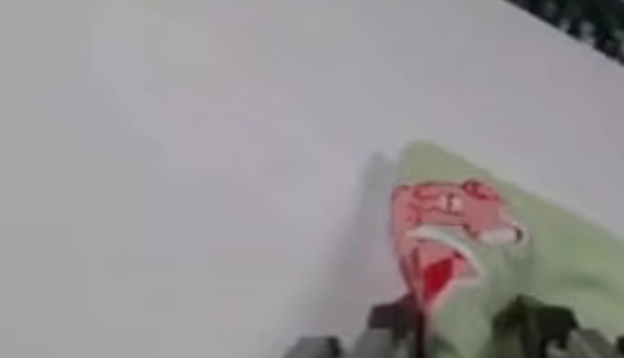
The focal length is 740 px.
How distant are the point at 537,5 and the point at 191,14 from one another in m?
0.95

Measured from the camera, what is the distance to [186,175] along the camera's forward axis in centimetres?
24.5

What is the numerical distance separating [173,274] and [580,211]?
0.669ft

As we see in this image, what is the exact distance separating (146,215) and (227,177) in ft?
0.11

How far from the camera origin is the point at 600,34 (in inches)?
55.24

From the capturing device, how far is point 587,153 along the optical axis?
39.2 cm

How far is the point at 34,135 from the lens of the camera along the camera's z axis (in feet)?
0.76

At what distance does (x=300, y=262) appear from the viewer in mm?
237

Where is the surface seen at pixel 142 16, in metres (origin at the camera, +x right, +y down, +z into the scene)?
(-0.065, -0.064, 0.300)

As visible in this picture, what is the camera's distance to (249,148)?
26.9cm

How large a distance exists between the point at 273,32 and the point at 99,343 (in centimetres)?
18.5

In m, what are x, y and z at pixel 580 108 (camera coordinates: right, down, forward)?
(0.167, -0.043, 0.437)

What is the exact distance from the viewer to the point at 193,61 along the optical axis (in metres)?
0.29

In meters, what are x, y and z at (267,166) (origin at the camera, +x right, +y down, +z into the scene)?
(-0.014, -0.005, 0.266)

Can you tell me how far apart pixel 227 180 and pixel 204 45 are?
7.7cm

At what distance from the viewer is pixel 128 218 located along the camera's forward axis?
223 millimetres

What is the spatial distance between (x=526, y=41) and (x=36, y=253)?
37.4cm

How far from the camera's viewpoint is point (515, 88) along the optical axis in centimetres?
41.7
